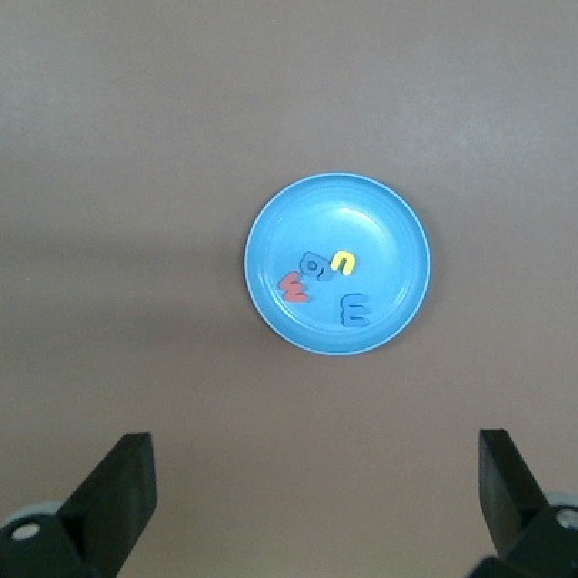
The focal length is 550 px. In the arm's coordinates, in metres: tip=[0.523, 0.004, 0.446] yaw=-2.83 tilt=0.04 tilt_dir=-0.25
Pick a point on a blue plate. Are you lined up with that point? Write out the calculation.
Blue plate: at (338, 264)
Spot straight below the gripper: (352, 253)
Error right in the image ≈ -0.015 m
Error up in the image ≈ -0.012 m
Image right, in the arm's axes = (cos(yaw), sin(yaw)) = (cos(-2.83), sin(-2.83)) = (-0.952, -0.307)
Image up, in the arm's axes = (-sin(yaw), cos(yaw)) = (0.307, -0.952)
Move = error right × image right + error up × image up = -0.015 × (-0.952, -0.307) + (-0.012) × (0.307, -0.952) = (0.011, 0.016) m
New position = tip + move = (0.523, 0.004) + (0.011, 0.016) = (0.534, 0.020) m
Distance to move = √(0.011² + 0.016²) = 0.019 m
Lined up (within 0.02 m)? 0.019 < 0.02, so yes
